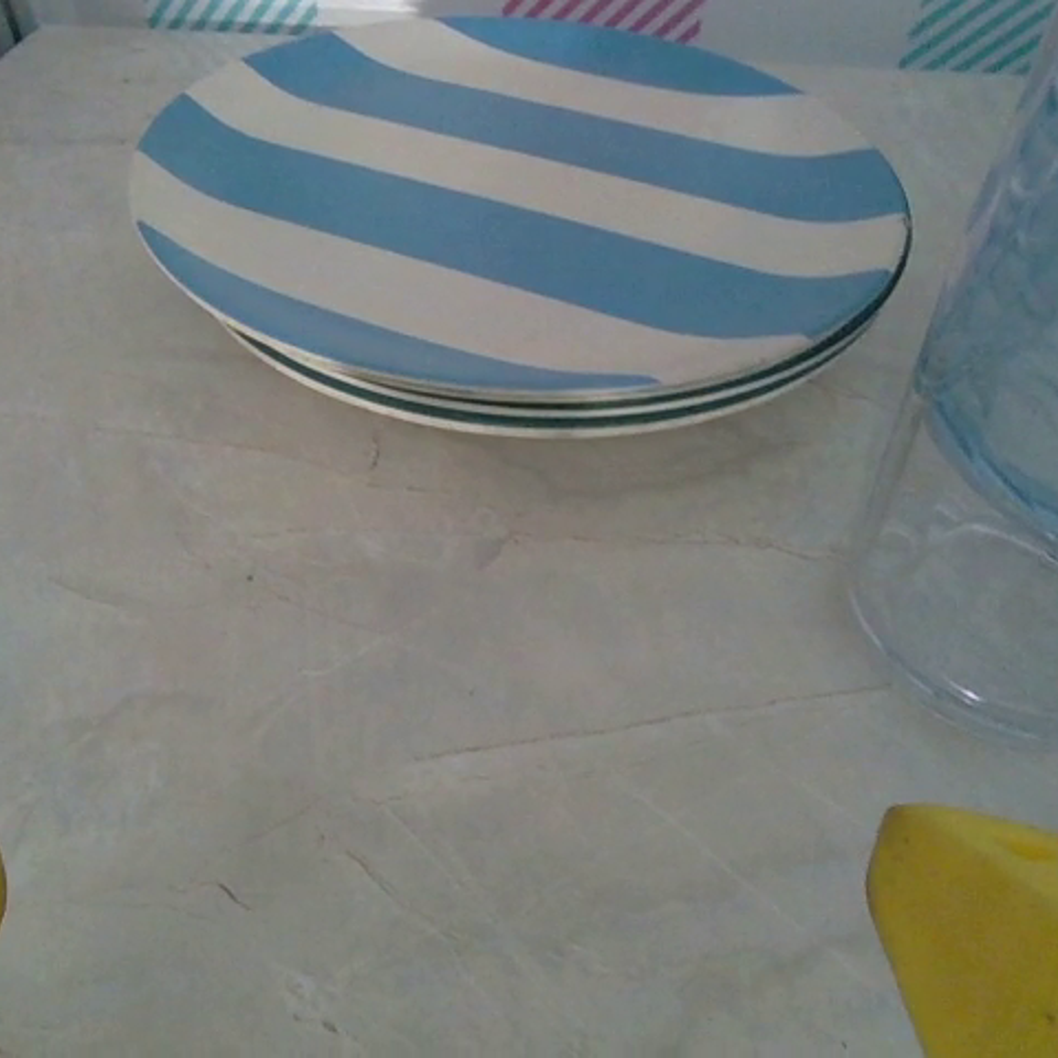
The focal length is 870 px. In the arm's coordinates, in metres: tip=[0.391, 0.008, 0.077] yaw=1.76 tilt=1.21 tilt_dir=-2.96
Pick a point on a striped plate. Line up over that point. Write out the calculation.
Striped plate: at (519, 210)
Spot straight below the gripper: (430, 1009)
Offset right in the image ≈ 0.025 m
Offset up in the image ≈ 0.178 m
Image right, in the arm's axes = (cos(yaw), sin(yaw)) = (cos(1.76), sin(1.76)) = (-0.188, 0.982)
Image up, in the arm's axes = (-sin(yaw), cos(yaw)) = (-0.982, -0.188)
Move = offset right × image right + offset up × image up = 0.025 × (-0.188, 0.982) + 0.178 × (-0.982, -0.188) = (-0.179, -0.009) m
Target = tip + move = (0.391, 0.008) + (-0.179, -0.009) = (0.212, -0.001) m
Length of the move = √((-0.179)² + (-0.009)²) = 0.179 m
Already lined up (within 0.02 m)? 0.179 ≥ 0.02, so no
